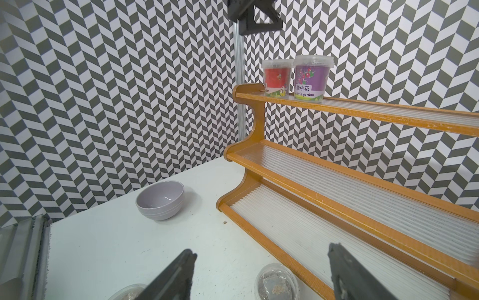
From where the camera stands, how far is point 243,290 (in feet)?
1.014

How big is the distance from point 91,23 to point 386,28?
2.420 ft

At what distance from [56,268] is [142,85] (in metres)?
0.483

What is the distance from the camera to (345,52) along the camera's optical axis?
45.7 cm

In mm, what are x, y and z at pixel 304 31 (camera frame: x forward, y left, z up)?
(512, -175, 351)

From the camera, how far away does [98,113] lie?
50.1 centimetres

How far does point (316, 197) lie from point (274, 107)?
18.34 inches

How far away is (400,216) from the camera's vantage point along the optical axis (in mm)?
258

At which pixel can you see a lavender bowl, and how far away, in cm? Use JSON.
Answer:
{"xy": [160, 199], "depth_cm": 49.7}

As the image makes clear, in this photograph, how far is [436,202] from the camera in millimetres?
272

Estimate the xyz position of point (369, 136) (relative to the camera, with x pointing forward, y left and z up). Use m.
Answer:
(0.477, -0.347, 0.049)

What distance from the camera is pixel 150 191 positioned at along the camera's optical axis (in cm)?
49.2

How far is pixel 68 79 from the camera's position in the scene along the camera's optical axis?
1.457 ft

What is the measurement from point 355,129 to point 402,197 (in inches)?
9.98

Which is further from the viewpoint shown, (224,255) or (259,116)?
(259,116)

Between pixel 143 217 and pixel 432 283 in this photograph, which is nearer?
pixel 432 283

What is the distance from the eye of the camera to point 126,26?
1.593 feet

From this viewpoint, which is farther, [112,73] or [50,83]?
[112,73]

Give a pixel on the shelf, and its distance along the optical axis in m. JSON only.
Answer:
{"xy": [362, 207], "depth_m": 0.272}
